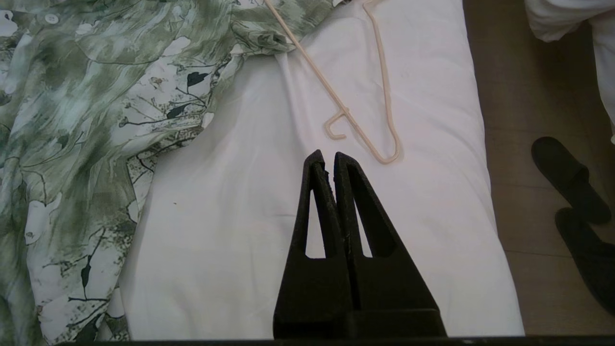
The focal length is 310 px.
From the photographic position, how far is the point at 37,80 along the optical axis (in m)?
0.302

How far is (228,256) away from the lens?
0.223 metres

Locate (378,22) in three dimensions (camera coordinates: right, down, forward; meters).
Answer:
(0.080, -0.171, 0.344)

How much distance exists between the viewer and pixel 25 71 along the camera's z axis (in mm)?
308

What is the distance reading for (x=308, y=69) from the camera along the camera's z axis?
31.6 cm

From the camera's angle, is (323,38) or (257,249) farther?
(323,38)

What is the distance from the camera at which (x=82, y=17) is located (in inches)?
14.14

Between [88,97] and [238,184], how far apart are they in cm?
18.3

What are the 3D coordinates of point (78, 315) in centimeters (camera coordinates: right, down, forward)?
(-14.8, 9.2, 19.6)

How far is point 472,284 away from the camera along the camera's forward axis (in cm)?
22.0

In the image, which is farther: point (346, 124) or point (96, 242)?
point (346, 124)

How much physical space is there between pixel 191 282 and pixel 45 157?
6.99 inches

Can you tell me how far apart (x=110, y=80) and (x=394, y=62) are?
0.291 metres

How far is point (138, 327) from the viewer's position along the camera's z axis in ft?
0.692

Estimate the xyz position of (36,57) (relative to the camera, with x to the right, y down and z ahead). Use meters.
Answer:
(-0.279, -0.119, 0.313)

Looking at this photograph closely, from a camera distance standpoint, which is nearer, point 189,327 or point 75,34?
point 189,327

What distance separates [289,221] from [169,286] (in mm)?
97

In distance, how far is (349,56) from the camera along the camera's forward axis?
32.8cm

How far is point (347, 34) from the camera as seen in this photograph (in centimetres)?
34.3

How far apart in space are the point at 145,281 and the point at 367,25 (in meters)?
0.335

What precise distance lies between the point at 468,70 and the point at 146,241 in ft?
1.143
